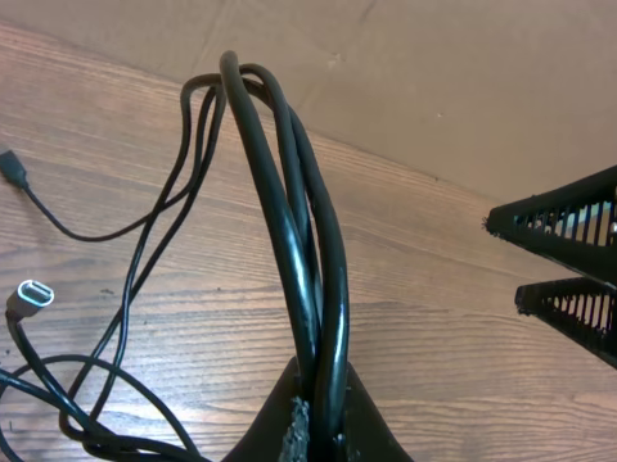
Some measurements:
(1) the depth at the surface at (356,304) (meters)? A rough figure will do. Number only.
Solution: 0.50
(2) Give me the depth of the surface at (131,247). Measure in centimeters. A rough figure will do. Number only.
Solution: 39
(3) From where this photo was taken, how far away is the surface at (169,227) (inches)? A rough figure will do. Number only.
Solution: 17
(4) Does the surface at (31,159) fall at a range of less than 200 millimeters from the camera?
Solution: no
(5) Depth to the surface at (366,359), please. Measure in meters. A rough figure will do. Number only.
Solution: 0.47
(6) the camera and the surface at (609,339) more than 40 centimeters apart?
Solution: no
